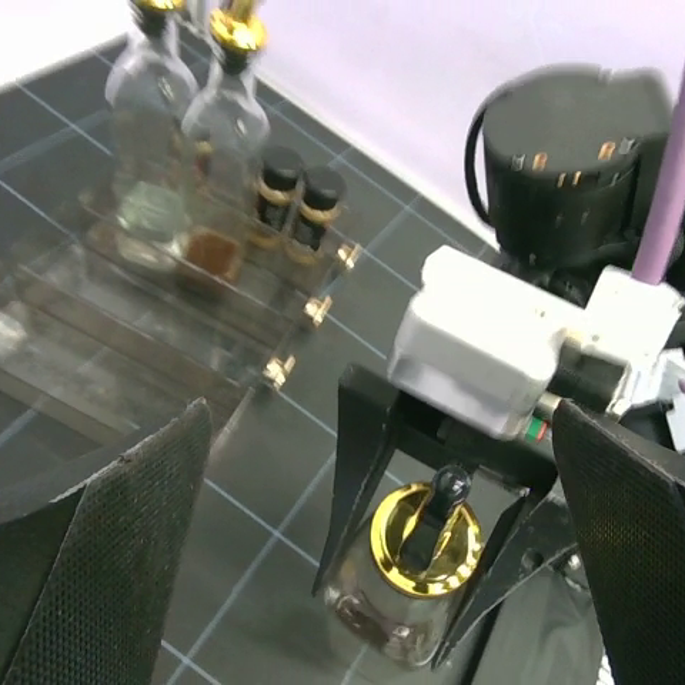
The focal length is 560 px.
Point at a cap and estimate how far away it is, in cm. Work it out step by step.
Pixel: (324, 184)
Edge pixels: (324, 167), (324, 210)
Size in the image = 210 - 167 = 43 px
True size ~ 4.2 cm
Distance = focal length * true size / size in the image = 560 * 4.2 / 43 = 54.7 cm
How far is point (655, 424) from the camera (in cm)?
47.5
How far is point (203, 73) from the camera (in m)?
0.71
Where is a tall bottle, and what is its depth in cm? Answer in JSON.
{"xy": [153, 86], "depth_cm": 39.2}
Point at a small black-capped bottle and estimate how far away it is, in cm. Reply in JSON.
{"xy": [283, 164], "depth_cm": 52.5}
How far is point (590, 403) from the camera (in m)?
0.14
